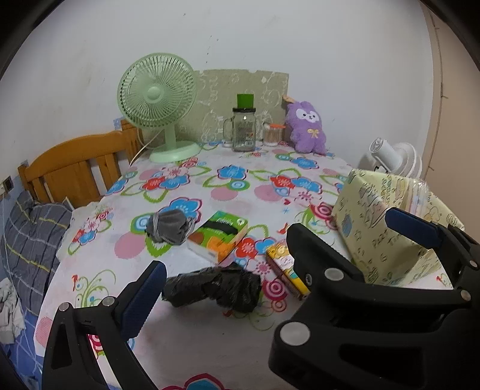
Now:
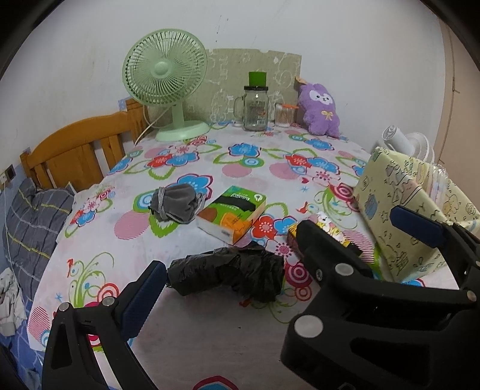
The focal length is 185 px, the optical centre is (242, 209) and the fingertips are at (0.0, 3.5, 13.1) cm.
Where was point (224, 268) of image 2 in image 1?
[208, 285]
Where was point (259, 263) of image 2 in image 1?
[237, 281]
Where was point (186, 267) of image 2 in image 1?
[177, 284]
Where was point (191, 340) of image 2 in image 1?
[183, 345]
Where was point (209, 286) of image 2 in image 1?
[197, 299]
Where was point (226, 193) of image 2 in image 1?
[212, 218]
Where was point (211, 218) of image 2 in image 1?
[198, 241]
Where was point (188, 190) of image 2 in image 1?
[179, 215]
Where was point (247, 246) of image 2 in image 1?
[229, 266]
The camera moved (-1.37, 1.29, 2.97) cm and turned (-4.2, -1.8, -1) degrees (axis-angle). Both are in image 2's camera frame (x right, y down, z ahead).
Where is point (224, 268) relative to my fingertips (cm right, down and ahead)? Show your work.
Match in image 1: (208, 285)
Lens distortion: too large to triangulate
Estimated depth ≈ 13.6 cm
Right of the camera ≈ -1.3 cm
Down from the camera ≈ 4.5 cm
From the fingertips = (right, down, depth) - fingertips = (-1.3, 4.5, 13.6) - (0.0, 3.5, 13.1) = (-1.3, 1.0, 0.5) cm
Would the fingertips close on that exact spot? maybe
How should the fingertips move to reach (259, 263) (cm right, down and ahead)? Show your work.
Match in image 1: (237, 281)
Lens distortion: small
Without the rotation = (237, 281) rotated by (4.2, 1.8, 1) degrees = (242, 266)
Disparity in x = 242 - 259 = -17 px
Pixels from centre = 242 - 242 = 0 px
Depth = (focal length · move right - pixels from centre · move ahead) / disparity = (185 · (-1.37) - 0 · 2.97) / (-17) = (-253.45 - 0) / (-17) = -253.45 / (-17) = 14.9 cm
Right of the camera = (x - centre x) · depth / focal length = (259 - 242) · 14.9 / 185 = 1.4 cm
Down from the camera = (y - centre y) · depth / focal length = (263 - 209) · 14.9 / 185 = 4.3 cm
From the fingertips = (right, down, depth) - fingertips = (1.4, 4.3, 14.9) - (0.0, 3.5, 13.1) = (1.4, 0.8, 1.8) cm
Would the fingertips close on that exact spot? no
